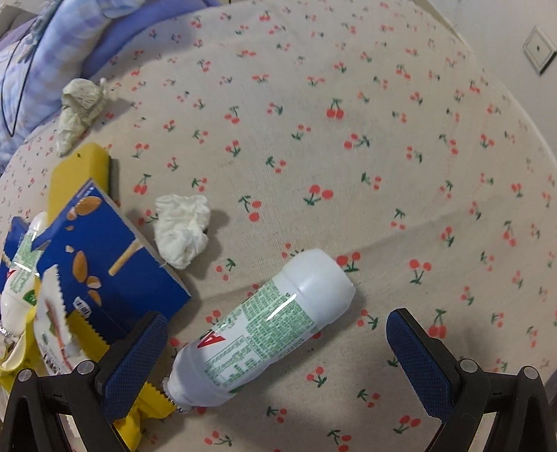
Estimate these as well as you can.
Q: How far back is point x=173, y=49 relative to point x=182, y=410, as seen by the camera? Answer in centimetres. Format: JSON
A: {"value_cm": 10.4}
Q: Please compute the straight-line distance between point x=87, y=69 and point x=301, y=183. Answer in centimetres. Format: JSON
A: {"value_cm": 33.8}
Q: Which has the larger distance to the camera, point x=87, y=69 or point x=301, y=183? Format: JSON
A: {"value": "point x=87, y=69"}
Q: Compare the depth of point x=433, y=254 and point x=233, y=43. Which is farther? Format: JSON
A: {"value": "point x=233, y=43"}
Q: Depth of point x=417, y=230 from the viewer? Answer in centimetres. Format: JSON
A: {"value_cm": 14.6}
Q: Estimate the true distance between point x=433, y=254 and point x=182, y=410. Answer in centimetres. Format: JSON
A: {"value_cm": 17.4}
